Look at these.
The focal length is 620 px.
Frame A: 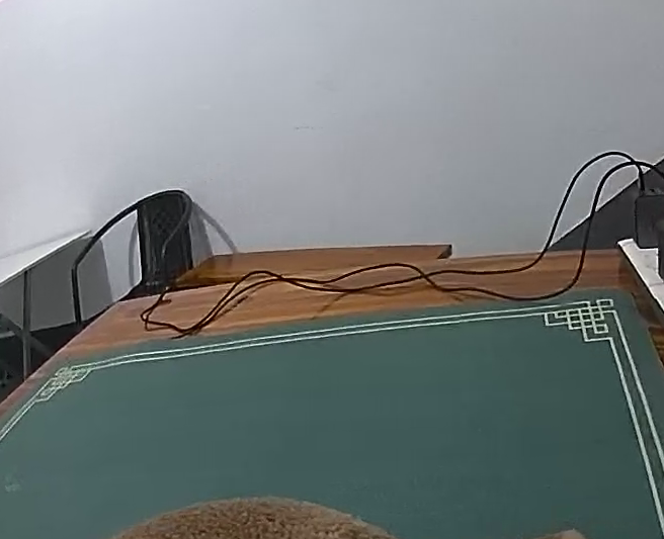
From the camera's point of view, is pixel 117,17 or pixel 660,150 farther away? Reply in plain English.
Pixel 117,17 sits farther back.
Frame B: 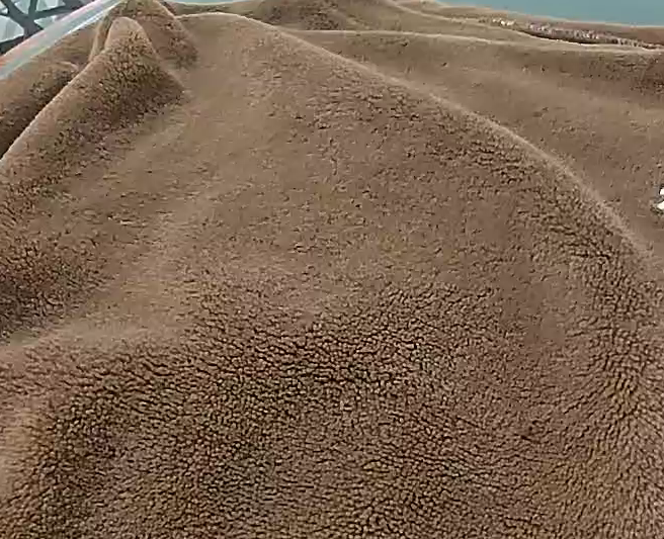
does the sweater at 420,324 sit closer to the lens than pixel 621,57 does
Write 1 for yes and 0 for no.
1
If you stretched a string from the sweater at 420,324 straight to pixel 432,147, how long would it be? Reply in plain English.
roughly 0.07 metres
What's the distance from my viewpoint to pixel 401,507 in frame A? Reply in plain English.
It's 0.41 metres away.
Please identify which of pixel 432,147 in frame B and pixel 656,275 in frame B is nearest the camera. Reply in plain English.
The closer one is pixel 656,275 in frame B.
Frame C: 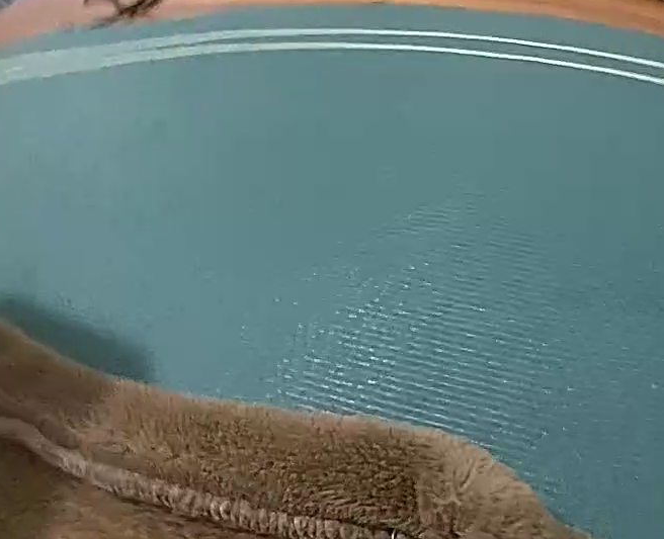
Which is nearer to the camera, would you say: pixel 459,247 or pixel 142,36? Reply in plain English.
Pixel 459,247 is in front.
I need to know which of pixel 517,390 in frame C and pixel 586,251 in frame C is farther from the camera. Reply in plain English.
The more distant is pixel 586,251 in frame C.
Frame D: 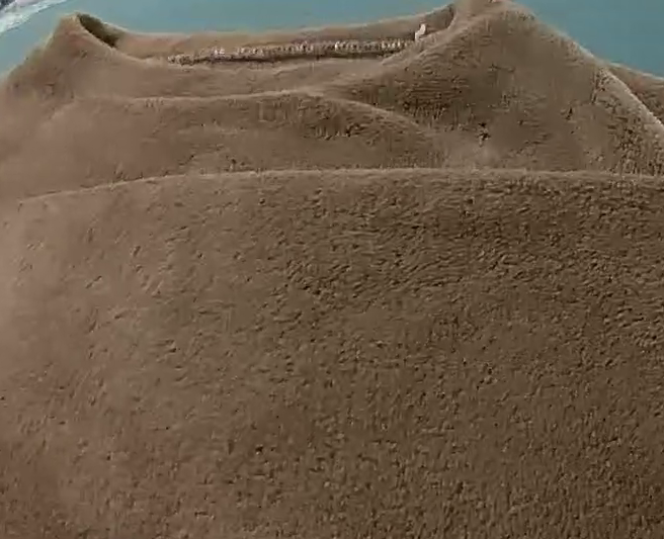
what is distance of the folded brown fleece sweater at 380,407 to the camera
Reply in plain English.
It's 0.11 metres away.
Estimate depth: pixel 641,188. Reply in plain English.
Approximately 0.12 metres.
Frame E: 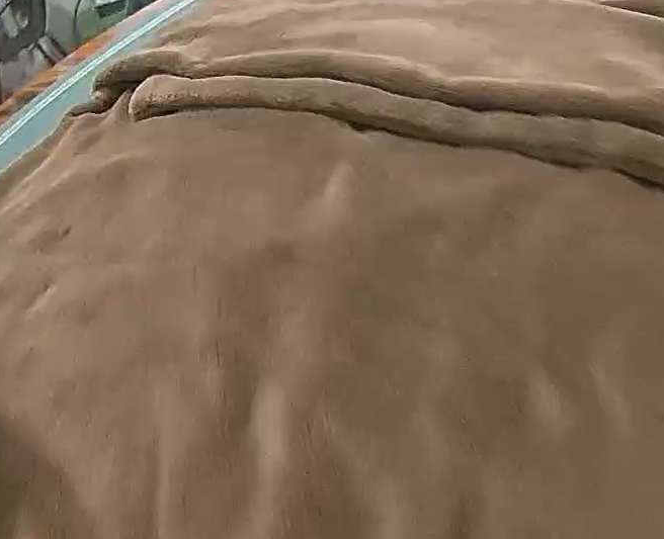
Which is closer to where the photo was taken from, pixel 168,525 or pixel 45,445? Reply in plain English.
Looks like pixel 168,525.
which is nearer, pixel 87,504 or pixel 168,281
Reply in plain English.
Pretty sure it's pixel 87,504.
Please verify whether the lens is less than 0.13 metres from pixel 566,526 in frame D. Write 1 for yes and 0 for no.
1
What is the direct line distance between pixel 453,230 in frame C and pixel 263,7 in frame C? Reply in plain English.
approx 0.21 metres
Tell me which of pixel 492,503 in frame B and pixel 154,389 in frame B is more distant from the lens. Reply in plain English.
Pixel 154,389 in frame B is farther.
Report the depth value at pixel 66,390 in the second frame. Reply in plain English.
I'd estimate 0.14 metres.
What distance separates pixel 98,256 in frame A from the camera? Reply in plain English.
2.68 metres, roughly.
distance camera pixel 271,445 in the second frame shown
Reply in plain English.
Close to 0.13 metres.
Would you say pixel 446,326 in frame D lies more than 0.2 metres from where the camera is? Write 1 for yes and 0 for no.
0
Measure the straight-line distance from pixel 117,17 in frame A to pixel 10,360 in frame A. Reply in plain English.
My estimate is 1.58 metres.
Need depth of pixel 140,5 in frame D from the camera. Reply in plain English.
0.41 metres or so.
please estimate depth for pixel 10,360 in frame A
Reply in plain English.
Somewhere near 2.70 metres.
